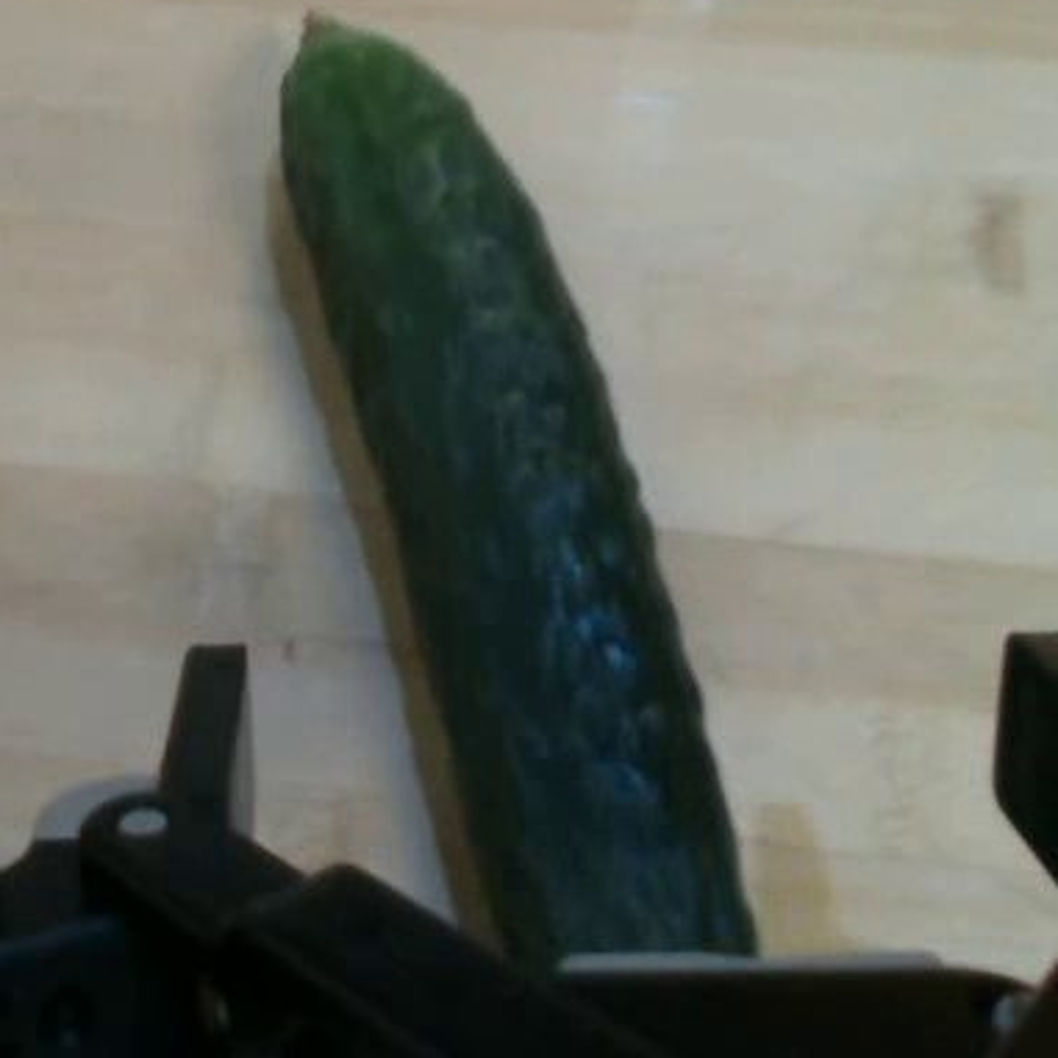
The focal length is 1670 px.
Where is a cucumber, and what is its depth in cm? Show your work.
Pixel: (559, 673)
Edge pixels: (395, 522), (623, 458)
Size in pixels = √((623 - 395)² + (522 - 458)²) = 237 px
Physical size ≈ 3.7 cm
Depth = focal length · physical size / size in pixels = 1670 · 3.7 / 237 = 26.1 cm
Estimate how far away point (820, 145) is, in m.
0.315
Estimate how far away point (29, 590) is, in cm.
29.1
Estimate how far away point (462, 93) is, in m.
0.322
